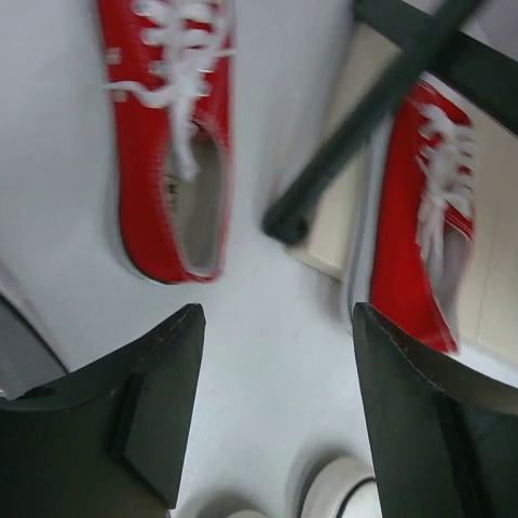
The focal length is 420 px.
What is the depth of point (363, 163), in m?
0.326
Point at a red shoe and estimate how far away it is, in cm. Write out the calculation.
Location: (166, 45)
Opposite edges: (118, 141), (230, 141)
Size in the image = 230 - 118 = 112 px
Physical size: about 5.8 cm
Distance = focal length * physical size / size in the image = 420 * 5.8 / 112 = 21.8 cm
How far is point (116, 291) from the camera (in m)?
0.250
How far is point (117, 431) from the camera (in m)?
0.072
